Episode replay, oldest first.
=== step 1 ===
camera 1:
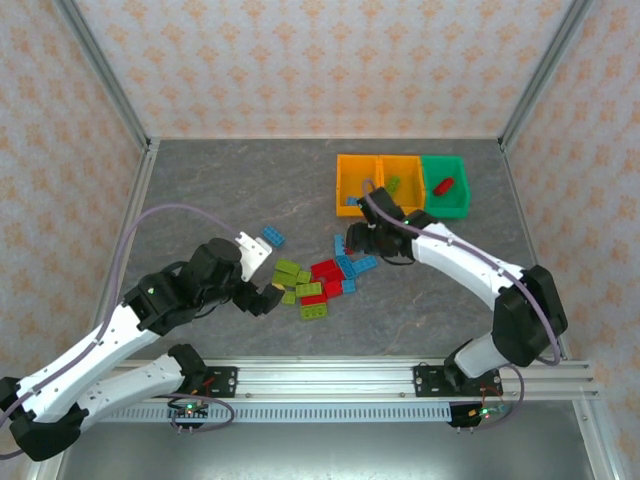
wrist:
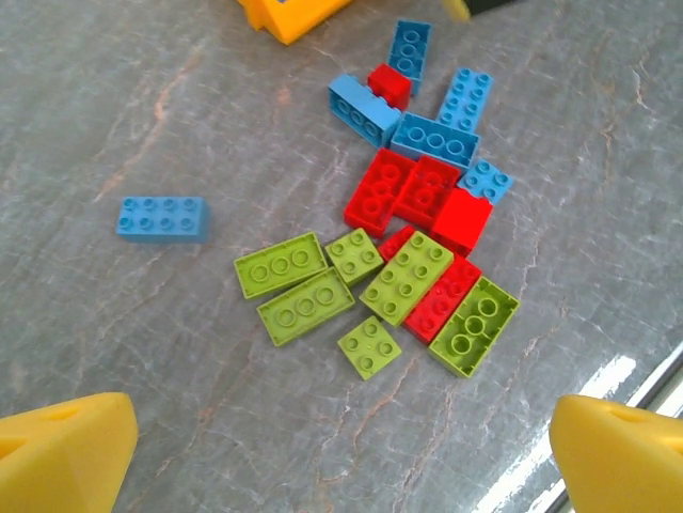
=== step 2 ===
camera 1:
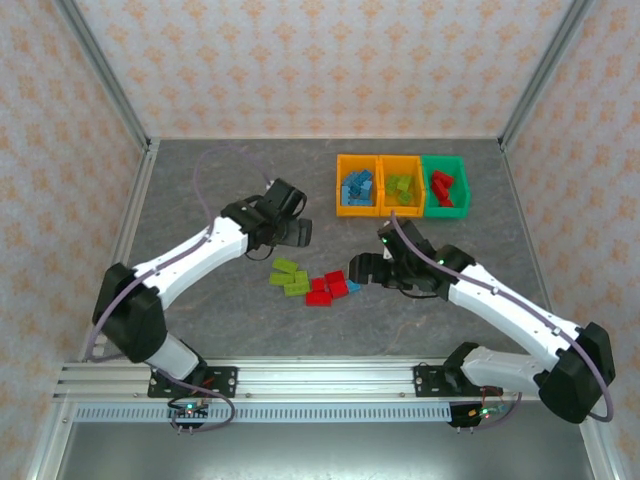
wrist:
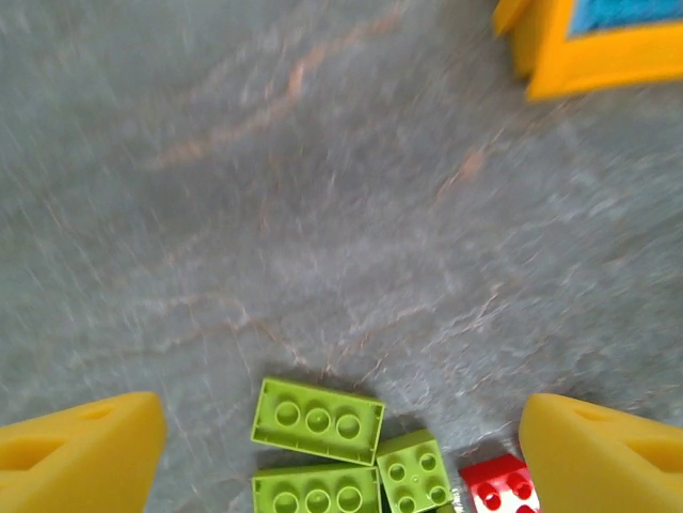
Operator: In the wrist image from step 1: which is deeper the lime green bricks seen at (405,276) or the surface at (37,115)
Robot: surface at (37,115)
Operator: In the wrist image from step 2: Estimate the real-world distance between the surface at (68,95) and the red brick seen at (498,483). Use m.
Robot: 0.316
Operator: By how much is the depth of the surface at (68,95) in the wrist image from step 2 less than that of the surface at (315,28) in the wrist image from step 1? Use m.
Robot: 0.162
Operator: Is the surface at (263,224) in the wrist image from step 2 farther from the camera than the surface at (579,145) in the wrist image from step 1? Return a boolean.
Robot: false
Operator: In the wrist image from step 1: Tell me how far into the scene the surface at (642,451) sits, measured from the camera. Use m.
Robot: 0.067
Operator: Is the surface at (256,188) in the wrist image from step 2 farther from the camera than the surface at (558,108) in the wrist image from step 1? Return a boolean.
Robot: false
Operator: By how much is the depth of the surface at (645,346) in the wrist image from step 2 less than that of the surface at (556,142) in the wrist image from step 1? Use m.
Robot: 0.114
